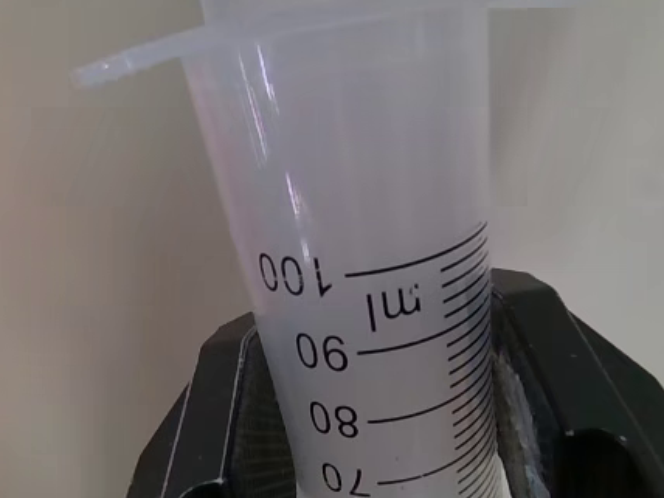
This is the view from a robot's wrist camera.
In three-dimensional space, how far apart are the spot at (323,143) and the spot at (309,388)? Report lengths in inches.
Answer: 1.2 in
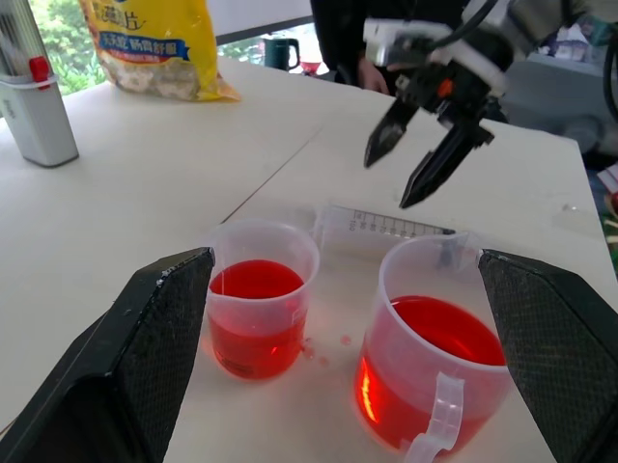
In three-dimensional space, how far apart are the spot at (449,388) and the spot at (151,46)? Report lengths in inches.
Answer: 22.6 in
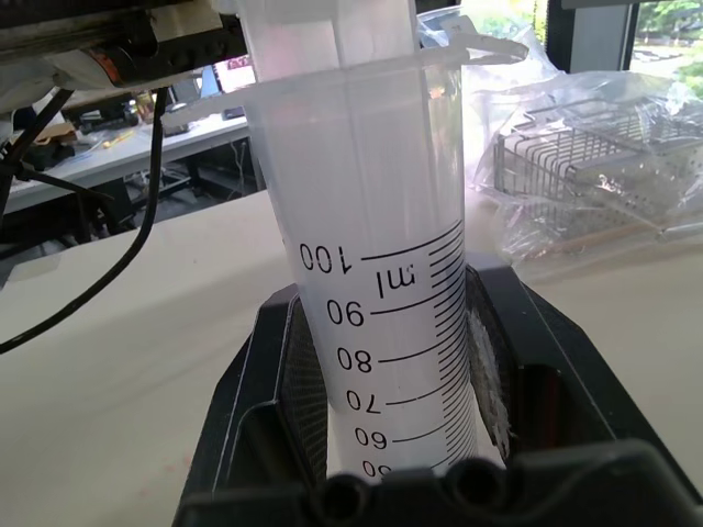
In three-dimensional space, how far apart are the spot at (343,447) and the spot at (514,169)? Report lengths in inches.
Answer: 15.5 in
